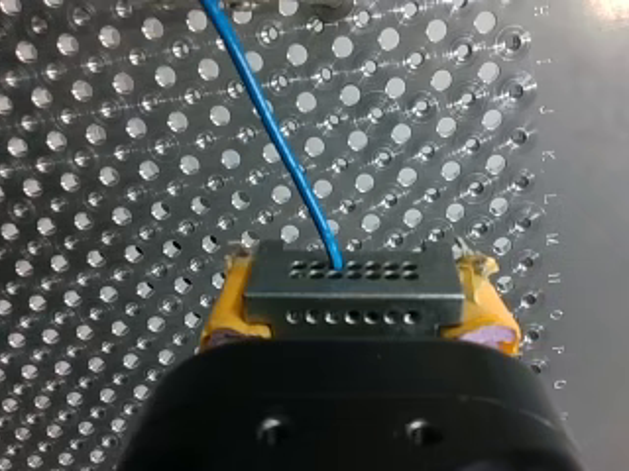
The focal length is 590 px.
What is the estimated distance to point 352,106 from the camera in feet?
0.863

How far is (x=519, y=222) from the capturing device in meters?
0.271

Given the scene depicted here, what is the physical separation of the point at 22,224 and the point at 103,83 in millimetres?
87

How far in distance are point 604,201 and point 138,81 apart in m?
0.218

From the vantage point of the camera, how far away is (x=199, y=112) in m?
0.273

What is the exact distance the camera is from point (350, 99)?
0.858 ft

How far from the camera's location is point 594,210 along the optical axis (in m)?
0.264

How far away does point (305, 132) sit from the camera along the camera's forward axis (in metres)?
0.270

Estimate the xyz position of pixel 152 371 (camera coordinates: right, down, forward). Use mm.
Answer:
(-89, 75, 329)

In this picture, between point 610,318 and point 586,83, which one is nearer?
point 586,83

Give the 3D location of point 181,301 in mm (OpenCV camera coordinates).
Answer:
(-68, 34, 309)

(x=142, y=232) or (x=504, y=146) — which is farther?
(x=142, y=232)

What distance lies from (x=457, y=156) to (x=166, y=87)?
135mm

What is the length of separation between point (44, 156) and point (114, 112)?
43 millimetres

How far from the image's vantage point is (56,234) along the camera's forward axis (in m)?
0.305

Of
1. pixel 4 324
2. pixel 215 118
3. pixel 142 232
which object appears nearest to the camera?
pixel 215 118

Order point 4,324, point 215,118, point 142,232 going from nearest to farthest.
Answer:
1. point 215,118
2. point 142,232
3. point 4,324

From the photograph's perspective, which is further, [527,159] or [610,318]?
[610,318]

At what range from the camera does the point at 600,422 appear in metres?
0.302

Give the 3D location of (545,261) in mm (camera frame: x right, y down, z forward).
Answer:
(110, 13, 276)

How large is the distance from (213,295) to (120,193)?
0.067 m

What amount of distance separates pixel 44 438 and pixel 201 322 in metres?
0.129

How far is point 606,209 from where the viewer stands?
0.263 meters
